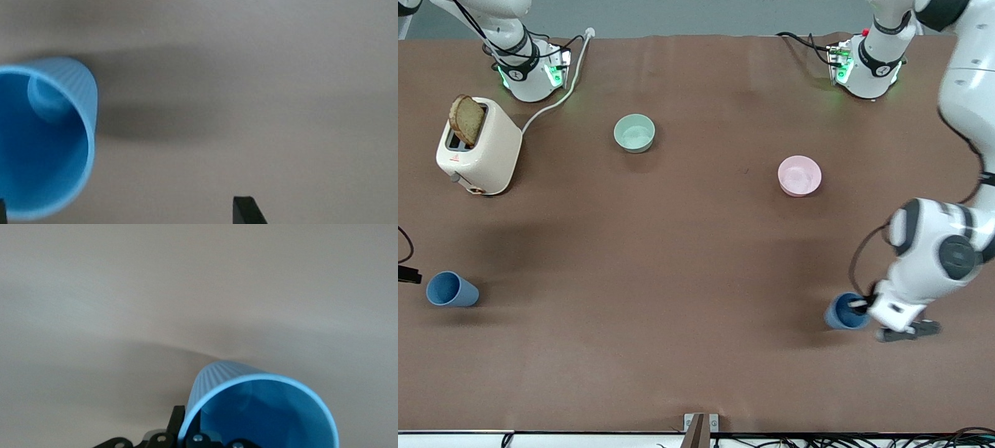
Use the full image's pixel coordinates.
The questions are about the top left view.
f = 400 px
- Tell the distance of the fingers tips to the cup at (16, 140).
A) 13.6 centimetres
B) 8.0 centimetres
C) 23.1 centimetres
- A
